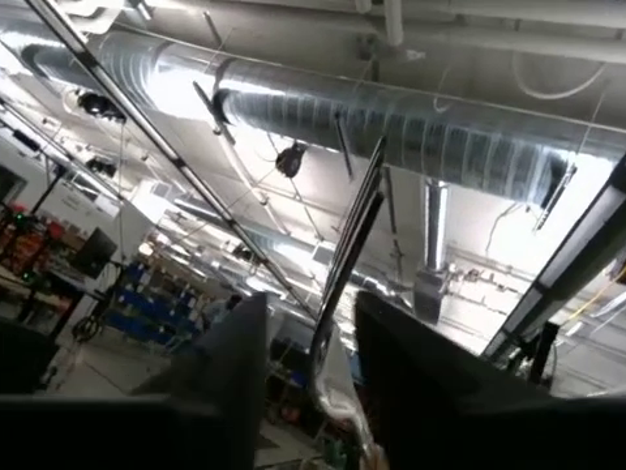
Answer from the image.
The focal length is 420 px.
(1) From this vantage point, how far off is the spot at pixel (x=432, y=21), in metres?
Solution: 2.15 m
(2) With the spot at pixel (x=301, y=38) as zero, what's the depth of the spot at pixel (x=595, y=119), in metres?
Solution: -0.48 m
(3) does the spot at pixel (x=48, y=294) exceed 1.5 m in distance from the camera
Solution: yes
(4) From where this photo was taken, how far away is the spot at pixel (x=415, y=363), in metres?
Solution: 0.07 m
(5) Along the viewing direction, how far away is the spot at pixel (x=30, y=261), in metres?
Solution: 3.48 m
